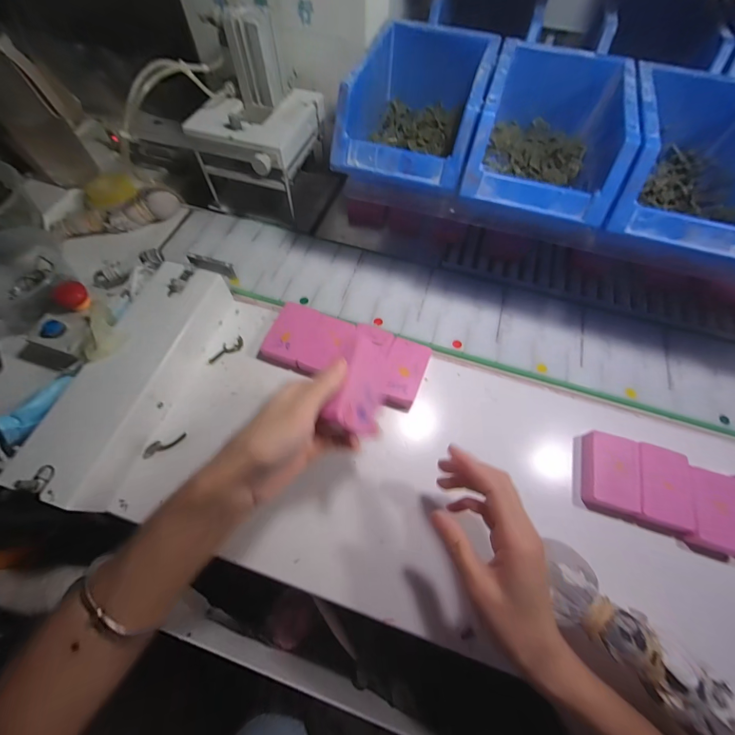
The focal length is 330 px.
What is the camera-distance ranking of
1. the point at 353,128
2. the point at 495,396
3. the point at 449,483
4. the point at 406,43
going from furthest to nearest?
the point at 495,396, the point at 406,43, the point at 353,128, the point at 449,483

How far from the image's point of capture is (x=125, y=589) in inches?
7.63

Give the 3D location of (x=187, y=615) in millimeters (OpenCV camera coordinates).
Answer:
(-192, 264, 349)

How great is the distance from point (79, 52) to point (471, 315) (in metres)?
0.850

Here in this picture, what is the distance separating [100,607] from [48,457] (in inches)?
6.46

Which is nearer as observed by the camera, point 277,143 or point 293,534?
point 293,534

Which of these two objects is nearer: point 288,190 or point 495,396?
point 288,190

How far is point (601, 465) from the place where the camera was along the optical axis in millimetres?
310

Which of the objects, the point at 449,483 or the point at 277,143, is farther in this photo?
the point at 277,143

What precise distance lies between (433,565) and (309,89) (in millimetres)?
581

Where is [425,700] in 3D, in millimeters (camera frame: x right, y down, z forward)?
(53, 305, 299)

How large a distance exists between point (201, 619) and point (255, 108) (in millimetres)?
597

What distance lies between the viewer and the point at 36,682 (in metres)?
0.182

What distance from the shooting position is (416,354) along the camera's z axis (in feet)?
1.175

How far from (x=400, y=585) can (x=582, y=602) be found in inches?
5.40

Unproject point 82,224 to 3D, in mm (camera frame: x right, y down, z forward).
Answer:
(-399, -201, 458)

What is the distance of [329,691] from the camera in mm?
321

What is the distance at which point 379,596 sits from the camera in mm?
278

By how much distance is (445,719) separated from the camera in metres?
0.291

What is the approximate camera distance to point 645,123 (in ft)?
0.869

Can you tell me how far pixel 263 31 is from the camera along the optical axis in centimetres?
35.2

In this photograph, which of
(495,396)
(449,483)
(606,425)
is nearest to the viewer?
(449,483)

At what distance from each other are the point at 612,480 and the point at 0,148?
34.59 inches
